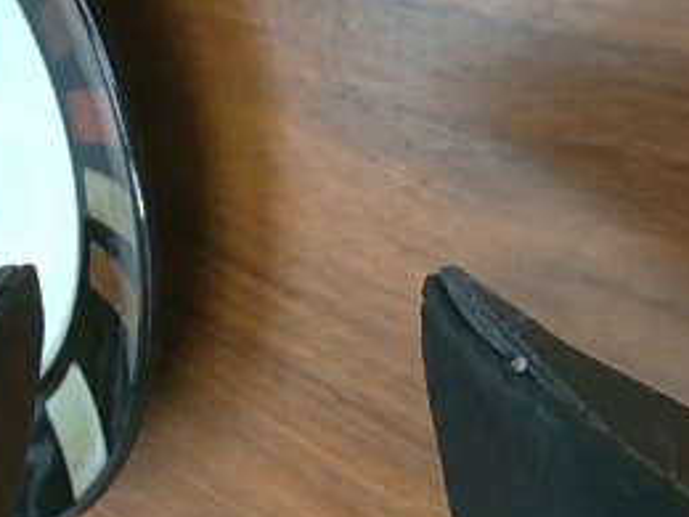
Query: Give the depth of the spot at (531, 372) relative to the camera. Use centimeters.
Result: 10.7 centimeters, roughly.
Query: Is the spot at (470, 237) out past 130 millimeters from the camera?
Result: yep
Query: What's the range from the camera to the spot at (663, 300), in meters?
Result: I'd say 0.172 meters.
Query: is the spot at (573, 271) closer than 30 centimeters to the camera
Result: yep
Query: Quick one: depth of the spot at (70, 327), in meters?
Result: I'd estimate 0.241 meters.
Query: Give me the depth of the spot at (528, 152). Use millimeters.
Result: 175 millimeters.
